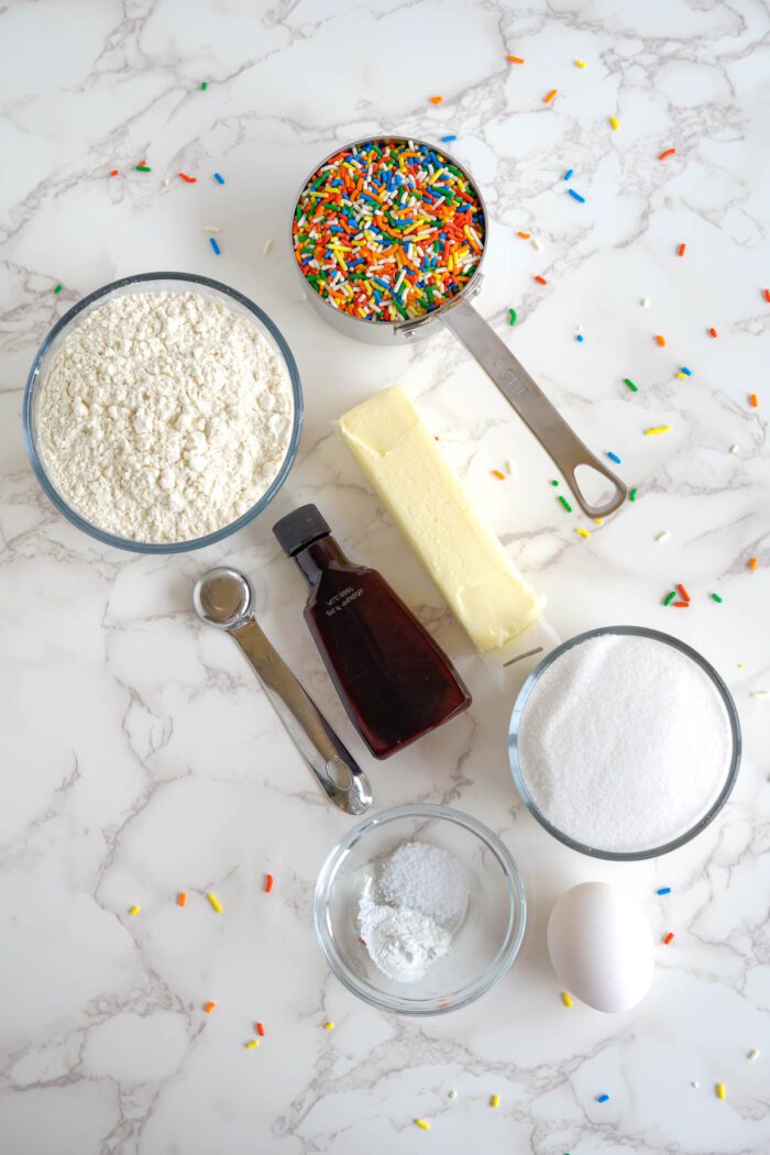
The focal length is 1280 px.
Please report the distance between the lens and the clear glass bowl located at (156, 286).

0.559 m.

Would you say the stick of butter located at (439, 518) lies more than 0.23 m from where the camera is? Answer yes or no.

Yes.

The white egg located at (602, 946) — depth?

0.527 m.

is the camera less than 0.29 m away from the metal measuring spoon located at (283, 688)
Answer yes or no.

No.

